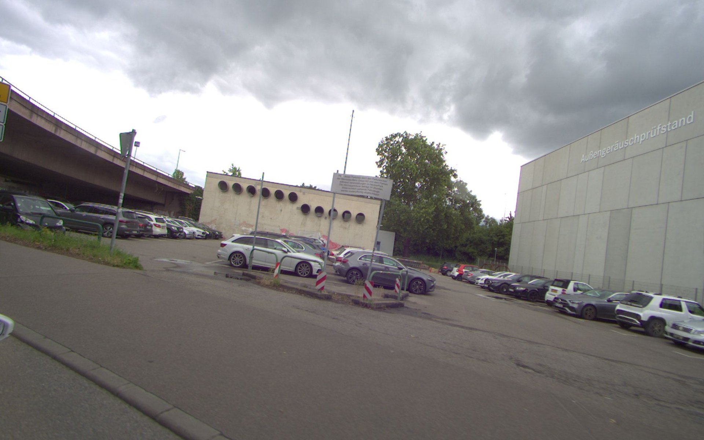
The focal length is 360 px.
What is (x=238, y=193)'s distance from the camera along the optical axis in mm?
39109

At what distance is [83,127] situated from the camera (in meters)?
32.5

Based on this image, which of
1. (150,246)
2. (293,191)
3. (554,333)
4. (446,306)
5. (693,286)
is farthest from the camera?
(293,191)

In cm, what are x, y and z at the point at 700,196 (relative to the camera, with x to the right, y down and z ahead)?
(2382, -221, 2481)

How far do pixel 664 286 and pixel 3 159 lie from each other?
57240mm

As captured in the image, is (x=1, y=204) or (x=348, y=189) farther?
(x=1, y=204)

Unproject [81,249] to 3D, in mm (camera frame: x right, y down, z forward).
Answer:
(-6600, 461, 8769)

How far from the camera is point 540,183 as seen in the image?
4668cm

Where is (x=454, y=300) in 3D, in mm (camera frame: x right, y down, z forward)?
(4169, 2820, 14916)

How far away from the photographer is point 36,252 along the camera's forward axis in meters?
7.95

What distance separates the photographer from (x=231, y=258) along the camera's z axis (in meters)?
15.1

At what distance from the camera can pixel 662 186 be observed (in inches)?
1105

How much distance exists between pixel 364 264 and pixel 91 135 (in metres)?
34.0

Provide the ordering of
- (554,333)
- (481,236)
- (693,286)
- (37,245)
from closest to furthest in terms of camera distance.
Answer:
(37,245)
(554,333)
(693,286)
(481,236)

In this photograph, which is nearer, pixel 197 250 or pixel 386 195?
pixel 386 195

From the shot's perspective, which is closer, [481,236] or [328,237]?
[328,237]

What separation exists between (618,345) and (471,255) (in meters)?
61.7

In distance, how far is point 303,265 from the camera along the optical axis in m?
15.6

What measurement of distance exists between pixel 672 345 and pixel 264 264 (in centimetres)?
1496

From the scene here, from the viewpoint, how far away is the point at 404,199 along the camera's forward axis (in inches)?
2071

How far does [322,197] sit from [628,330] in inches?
1179

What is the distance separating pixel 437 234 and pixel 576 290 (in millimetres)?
41688

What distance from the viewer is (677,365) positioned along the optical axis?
30.0ft
